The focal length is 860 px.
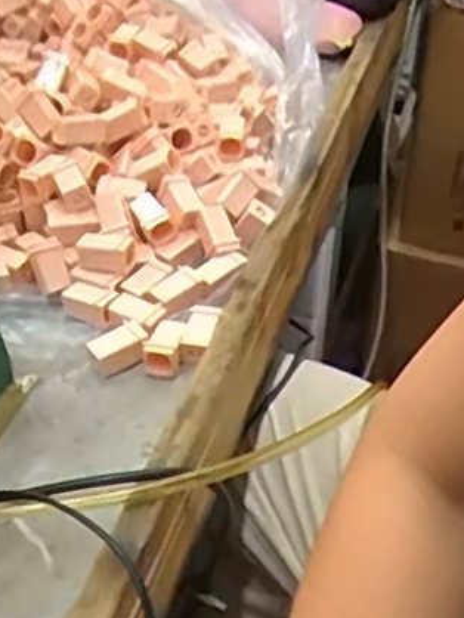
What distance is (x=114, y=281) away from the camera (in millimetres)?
558

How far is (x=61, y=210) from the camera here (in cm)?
59.9

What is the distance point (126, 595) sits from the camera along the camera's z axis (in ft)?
1.25

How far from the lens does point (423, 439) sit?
0.34 metres

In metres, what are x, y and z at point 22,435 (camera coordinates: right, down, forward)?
(-0.120, 0.072, 0.486)

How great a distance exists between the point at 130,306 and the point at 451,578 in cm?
27.7

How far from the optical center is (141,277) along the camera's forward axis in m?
0.57

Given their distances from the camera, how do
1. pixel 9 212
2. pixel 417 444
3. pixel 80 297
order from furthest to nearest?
pixel 9 212 > pixel 80 297 > pixel 417 444

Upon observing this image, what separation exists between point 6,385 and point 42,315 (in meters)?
0.06

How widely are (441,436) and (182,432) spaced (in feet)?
0.52

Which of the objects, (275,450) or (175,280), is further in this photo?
(175,280)

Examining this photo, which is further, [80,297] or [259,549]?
[259,549]

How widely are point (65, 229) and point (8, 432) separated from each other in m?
0.15

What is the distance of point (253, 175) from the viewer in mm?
611

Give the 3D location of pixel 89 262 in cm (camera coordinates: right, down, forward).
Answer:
(-9.4, -3.0, 56.9)

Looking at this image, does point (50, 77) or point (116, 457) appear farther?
point (50, 77)

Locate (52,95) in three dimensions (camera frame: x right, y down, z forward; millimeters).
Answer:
(-132, -156, 643)

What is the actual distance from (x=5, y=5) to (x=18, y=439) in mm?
480

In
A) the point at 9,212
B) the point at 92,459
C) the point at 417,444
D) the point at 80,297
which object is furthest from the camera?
the point at 9,212

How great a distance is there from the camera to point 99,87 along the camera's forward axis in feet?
2.19

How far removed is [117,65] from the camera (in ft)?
2.32

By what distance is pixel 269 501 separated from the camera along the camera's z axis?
1.904 ft

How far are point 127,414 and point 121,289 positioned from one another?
3.71 inches
